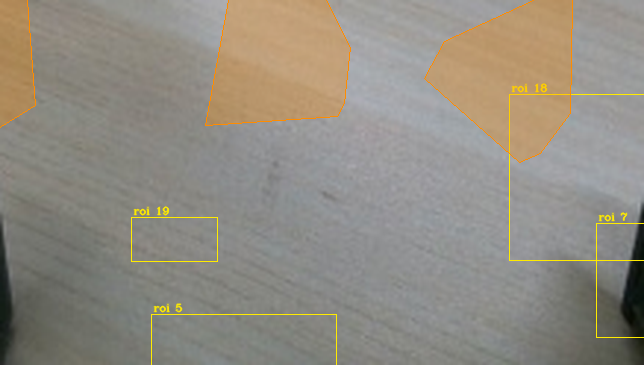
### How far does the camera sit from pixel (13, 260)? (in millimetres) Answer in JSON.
{"value_mm": 98}

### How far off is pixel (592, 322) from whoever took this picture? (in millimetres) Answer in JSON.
{"value_mm": 104}

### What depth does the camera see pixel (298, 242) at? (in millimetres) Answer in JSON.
{"value_mm": 105}

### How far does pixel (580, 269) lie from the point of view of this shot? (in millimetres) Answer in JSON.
{"value_mm": 107}

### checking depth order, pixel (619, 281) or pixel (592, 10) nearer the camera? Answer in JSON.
{"value": "pixel (619, 281)"}

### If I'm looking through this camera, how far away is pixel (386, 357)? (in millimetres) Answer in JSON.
{"value_mm": 99}

